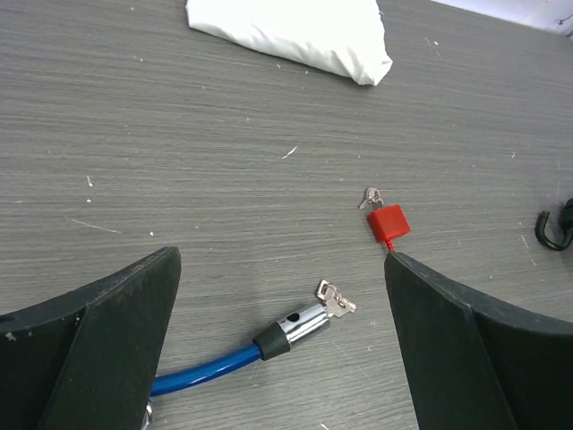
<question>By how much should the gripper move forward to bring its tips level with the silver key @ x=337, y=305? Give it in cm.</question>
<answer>5.0 cm</answer>
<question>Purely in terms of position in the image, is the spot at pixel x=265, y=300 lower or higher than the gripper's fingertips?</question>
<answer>lower</answer>
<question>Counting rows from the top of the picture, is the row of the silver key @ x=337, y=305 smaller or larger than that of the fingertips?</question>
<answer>larger</answer>
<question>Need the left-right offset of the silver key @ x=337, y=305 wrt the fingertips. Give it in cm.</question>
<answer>4.5 cm to the right</answer>
